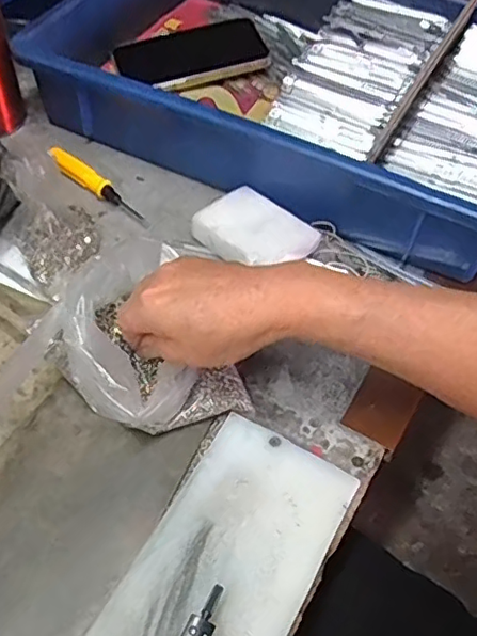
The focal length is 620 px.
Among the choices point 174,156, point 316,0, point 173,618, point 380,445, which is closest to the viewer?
point 173,618

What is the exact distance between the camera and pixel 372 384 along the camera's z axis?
41.4 cm

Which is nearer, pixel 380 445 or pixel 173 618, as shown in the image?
pixel 173 618

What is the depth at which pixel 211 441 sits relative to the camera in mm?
390

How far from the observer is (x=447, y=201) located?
43.2 cm

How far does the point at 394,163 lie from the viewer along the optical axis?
1.623 feet

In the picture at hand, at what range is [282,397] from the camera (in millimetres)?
416

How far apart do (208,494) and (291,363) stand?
120 mm

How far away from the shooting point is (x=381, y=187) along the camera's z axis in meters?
0.448

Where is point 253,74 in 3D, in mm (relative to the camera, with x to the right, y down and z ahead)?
(14, -231, 630)

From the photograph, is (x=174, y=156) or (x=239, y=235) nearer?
(x=239, y=235)

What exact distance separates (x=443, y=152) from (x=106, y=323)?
0.955ft

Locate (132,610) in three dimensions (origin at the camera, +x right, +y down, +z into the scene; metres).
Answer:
(-0.057, 0.158, 0.315)

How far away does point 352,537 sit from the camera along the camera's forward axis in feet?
1.550

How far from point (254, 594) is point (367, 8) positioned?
1.760ft

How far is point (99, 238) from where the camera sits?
19.19 inches

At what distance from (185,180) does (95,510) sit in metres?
0.300

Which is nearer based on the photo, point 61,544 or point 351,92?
point 61,544

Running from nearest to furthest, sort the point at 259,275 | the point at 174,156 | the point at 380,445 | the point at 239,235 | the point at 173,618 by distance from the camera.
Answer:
1. the point at 173,618
2. the point at 259,275
3. the point at 380,445
4. the point at 239,235
5. the point at 174,156

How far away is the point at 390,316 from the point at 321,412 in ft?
0.341

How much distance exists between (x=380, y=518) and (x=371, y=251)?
655 mm

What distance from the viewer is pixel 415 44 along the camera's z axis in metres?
0.584

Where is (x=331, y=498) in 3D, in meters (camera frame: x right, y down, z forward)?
(0.056, 0.109, 0.363)
